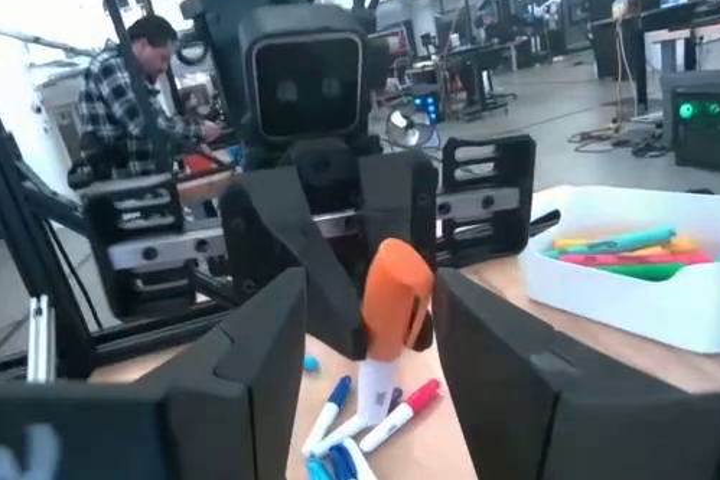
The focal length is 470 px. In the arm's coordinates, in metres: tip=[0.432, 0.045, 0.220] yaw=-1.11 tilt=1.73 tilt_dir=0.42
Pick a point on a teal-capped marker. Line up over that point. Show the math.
Teal-capped marker: pixel (628, 242)
Spot straight below the gripper: (365, 301)
Offset right in the image ≈ 0.261 m
Offset up in the image ≈ 0.336 m
Image right, in the arm's axes = (cos(yaw), sin(yaw)) = (cos(-1.11), sin(-1.11)) = (0.445, -0.896)
Image up, in the arm's axes = (-sin(yaw), cos(yaw)) = (0.896, 0.445)
Move = offset right × image right + offset up × image up = 0.261 × (0.445, -0.896) + 0.336 × (0.896, 0.445) = (0.417, -0.084) m
New position = tip + move = (0.432, 0.045) + (0.417, -0.084) = (0.849, -0.039) m
Distance to move = √(0.417² + (-0.084)²) = 0.425 m
Already lined up (within 0.02 m)? 0.425 ≥ 0.02, so no
